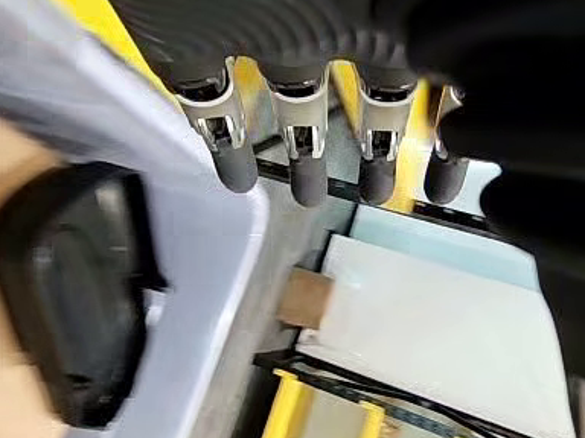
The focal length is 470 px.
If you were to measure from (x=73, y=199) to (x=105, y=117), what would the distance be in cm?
5.8

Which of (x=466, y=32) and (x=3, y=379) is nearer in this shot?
(x=466, y=32)

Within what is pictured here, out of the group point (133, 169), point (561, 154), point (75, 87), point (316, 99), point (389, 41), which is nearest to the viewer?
point (561, 154)

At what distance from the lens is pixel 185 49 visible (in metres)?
0.10

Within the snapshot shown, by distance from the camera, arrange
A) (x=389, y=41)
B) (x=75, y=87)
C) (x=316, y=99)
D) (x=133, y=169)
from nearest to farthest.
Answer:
1. (x=389, y=41)
2. (x=316, y=99)
3. (x=75, y=87)
4. (x=133, y=169)

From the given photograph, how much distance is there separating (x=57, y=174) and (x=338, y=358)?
1.32 m

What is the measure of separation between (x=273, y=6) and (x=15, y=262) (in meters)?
0.29

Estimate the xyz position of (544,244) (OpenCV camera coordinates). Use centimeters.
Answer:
(3.2, 0.3, 5.8)

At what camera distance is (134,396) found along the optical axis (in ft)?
1.52

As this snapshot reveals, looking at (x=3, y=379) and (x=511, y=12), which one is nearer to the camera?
(x=511, y=12)

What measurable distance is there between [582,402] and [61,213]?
32.7cm

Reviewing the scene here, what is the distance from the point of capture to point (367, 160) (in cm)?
17.1

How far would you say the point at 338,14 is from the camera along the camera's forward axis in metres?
0.08

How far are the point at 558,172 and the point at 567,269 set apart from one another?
0.01m

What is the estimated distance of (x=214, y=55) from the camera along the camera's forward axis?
0.326 ft

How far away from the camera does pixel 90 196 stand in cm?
34.9

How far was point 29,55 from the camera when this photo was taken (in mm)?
267

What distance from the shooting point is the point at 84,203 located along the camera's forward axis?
34.5 centimetres

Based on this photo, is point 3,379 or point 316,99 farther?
point 3,379

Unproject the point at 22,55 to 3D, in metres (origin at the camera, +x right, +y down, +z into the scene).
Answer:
(-0.135, -0.080, 0.267)

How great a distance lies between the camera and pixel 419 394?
1.47m

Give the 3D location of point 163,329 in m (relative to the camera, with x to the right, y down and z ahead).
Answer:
(-0.129, 0.112, 0.480)

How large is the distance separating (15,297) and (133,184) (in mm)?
117
